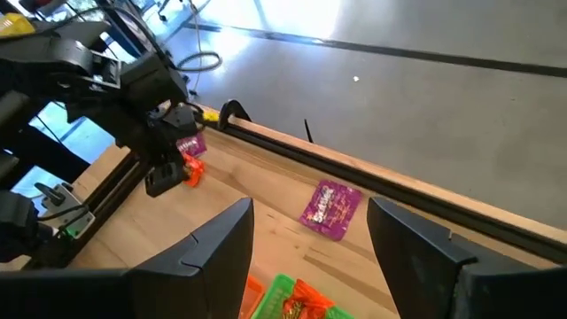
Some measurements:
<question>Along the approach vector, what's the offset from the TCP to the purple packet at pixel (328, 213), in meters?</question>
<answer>0.290 m</answer>
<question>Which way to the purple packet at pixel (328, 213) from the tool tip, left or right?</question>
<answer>right</answer>
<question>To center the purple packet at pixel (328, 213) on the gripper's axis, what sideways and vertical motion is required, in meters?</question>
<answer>right: 0.047 m / down: 0.176 m</answer>
